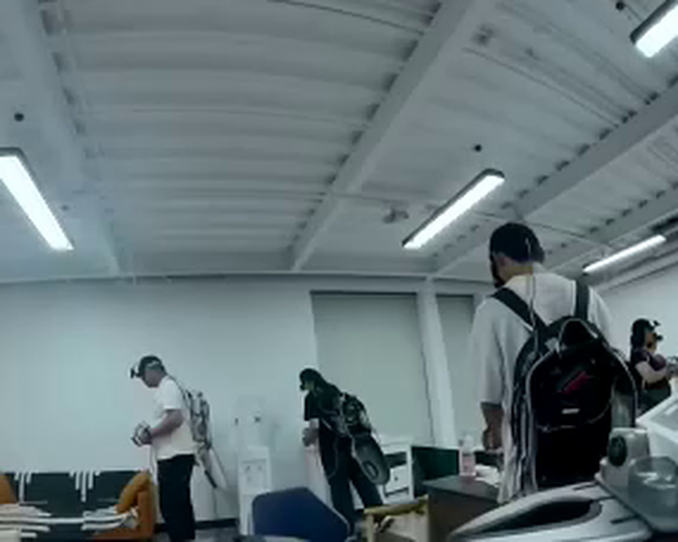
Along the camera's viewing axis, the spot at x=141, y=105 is 198 cm out.
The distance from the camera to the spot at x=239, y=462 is 280 cm.
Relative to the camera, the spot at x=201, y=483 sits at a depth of 298 cm.
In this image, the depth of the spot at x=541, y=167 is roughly 337 cm.
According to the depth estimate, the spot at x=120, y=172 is 242 cm from the camera.
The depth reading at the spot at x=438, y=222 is 334 cm.
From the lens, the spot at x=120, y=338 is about 327 cm away.
